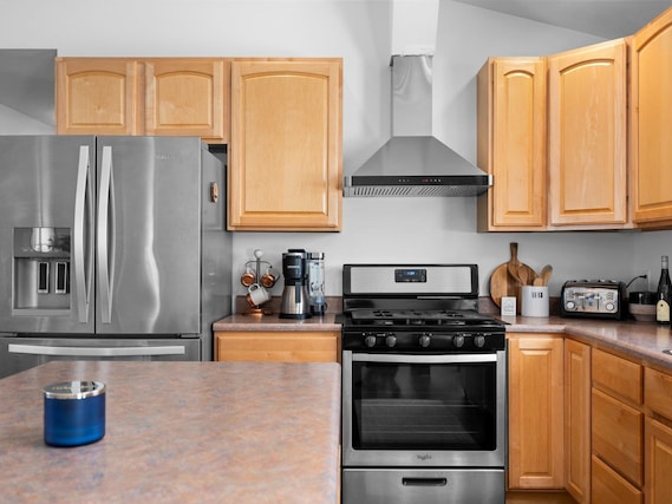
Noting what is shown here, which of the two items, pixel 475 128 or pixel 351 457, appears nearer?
pixel 351 457

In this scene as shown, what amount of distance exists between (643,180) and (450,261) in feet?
3.68

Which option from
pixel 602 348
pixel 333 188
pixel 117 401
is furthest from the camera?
pixel 333 188

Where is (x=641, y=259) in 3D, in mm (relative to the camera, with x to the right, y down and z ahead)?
(1797, 41, 3066)

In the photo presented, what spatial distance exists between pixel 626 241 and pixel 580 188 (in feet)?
2.35

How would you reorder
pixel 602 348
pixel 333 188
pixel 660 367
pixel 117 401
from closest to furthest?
pixel 117 401
pixel 660 367
pixel 602 348
pixel 333 188

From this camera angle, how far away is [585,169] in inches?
105

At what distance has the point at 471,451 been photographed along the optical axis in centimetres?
252

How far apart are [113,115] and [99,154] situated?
18.8 inches

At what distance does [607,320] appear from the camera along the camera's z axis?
2748 mm

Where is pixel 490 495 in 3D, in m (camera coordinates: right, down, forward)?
(0.74, 1.17, 2.51)

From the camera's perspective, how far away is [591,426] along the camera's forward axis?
2.32m

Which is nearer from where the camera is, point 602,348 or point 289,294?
point 602,348

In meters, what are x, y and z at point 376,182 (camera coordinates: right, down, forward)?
(0.21, -0.36, 2.72)

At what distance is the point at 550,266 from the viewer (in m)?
3.13

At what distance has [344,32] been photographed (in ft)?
10.5

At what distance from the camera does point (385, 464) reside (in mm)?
2514

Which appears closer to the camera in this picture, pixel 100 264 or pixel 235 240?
pixel 100 264

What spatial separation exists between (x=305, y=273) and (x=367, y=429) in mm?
899

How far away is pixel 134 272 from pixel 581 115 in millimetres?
2351

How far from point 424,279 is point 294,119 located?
1186 millimetres

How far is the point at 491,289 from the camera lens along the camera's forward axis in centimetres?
313

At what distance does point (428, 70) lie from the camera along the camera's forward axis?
3.03 m
